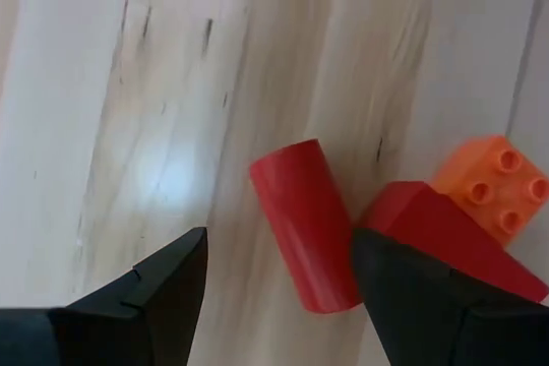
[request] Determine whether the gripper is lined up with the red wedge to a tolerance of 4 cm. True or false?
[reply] False
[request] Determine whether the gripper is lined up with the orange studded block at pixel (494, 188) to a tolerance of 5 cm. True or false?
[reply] False
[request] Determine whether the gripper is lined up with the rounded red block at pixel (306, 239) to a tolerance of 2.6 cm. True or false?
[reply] True
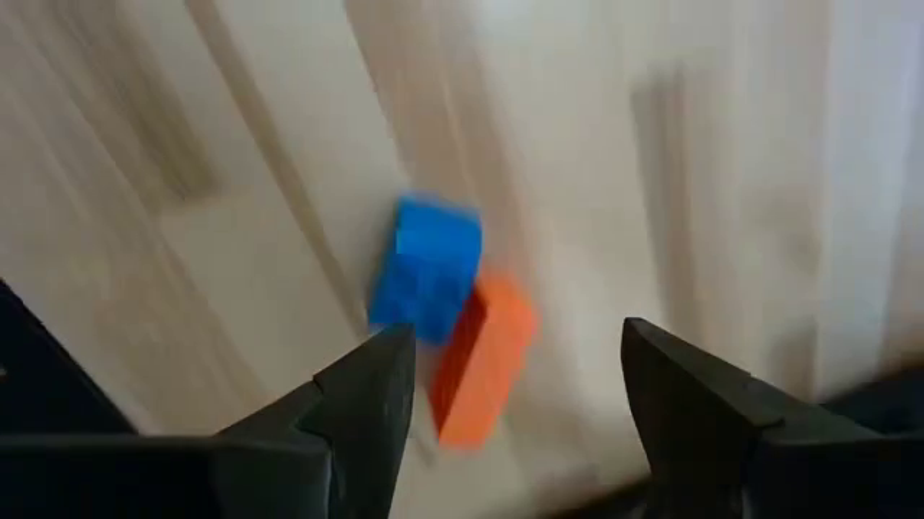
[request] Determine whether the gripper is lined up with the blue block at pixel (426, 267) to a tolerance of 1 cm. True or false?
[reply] False
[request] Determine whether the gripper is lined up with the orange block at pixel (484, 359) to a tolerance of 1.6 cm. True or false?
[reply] False
